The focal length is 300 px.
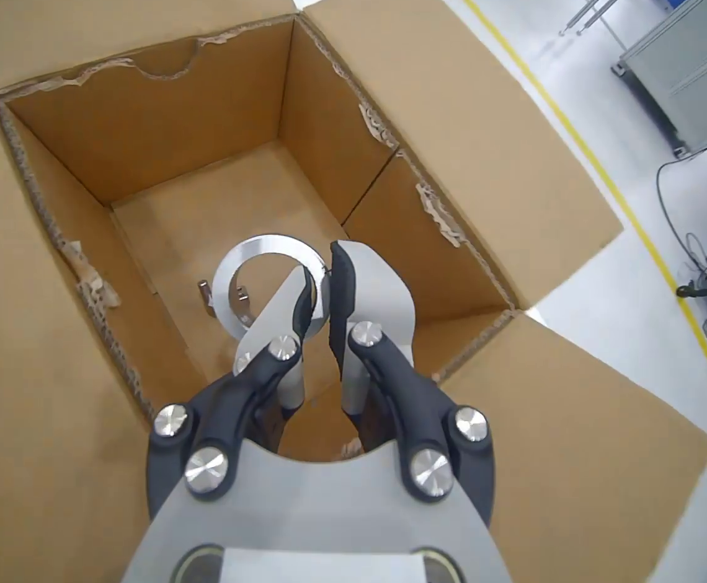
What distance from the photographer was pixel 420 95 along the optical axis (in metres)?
0.222

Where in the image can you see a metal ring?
(234, 274)

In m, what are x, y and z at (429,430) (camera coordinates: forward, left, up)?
(0.068, -0.016, -0.031)

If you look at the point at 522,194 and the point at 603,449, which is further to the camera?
the point at 522,194

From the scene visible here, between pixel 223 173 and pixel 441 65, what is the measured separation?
253 mm

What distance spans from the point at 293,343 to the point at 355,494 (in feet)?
0.134

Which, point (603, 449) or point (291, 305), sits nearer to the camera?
point (291, 305)

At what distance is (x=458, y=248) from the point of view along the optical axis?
0.233 m

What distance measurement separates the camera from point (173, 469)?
6.3 centimetres

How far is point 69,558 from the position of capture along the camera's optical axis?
0.370 feet

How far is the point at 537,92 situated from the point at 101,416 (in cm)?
235.3

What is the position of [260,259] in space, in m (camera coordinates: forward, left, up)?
(0.323, 0.108, 0.036)

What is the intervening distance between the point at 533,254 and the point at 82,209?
0.342m

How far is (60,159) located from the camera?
0.201 m

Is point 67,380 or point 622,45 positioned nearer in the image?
point 67,380

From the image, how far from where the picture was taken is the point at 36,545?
108 millimetres

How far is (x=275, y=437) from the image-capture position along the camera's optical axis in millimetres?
88

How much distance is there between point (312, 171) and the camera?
0.341 m
